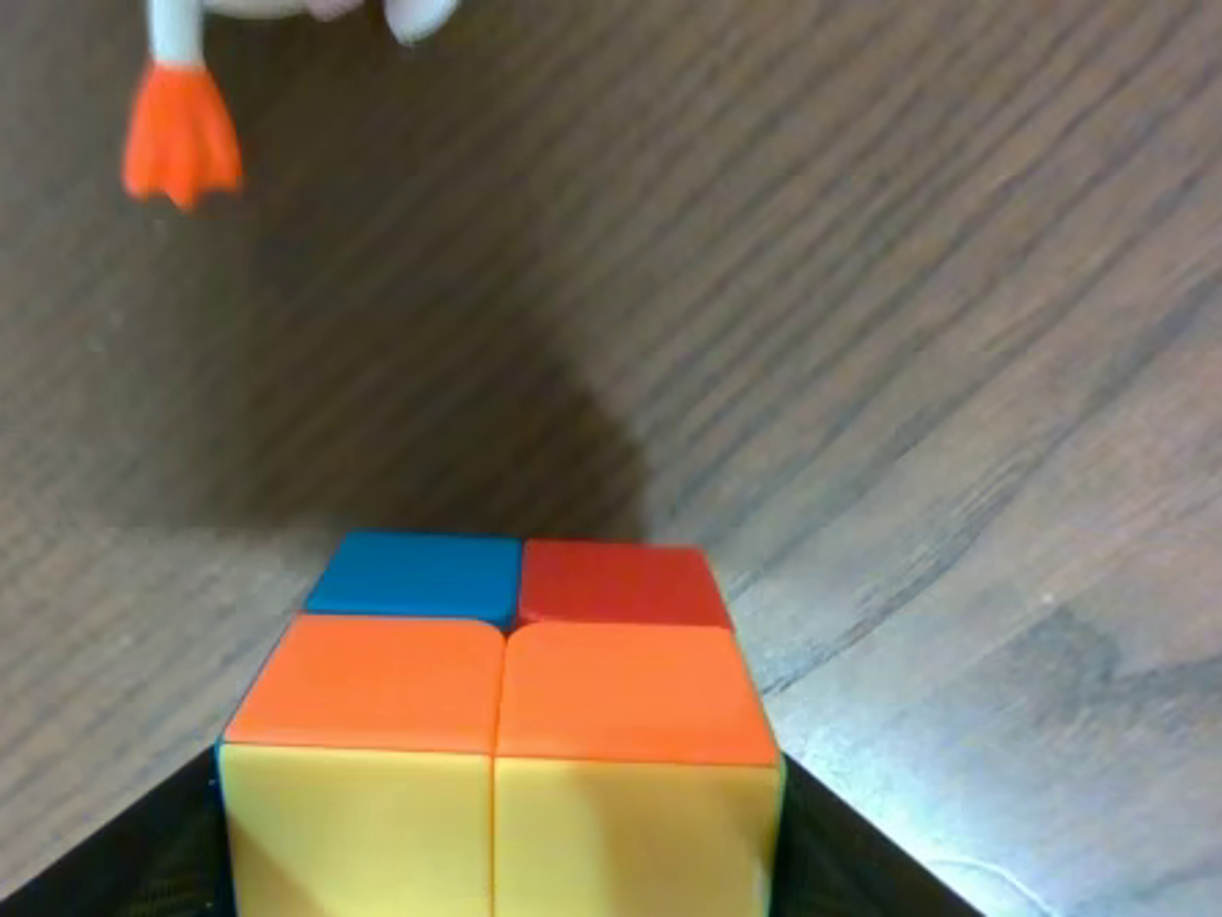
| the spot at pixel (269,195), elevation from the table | 0.0 cm |
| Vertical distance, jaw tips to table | 4.8 cm |
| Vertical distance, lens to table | 13.5 cm |
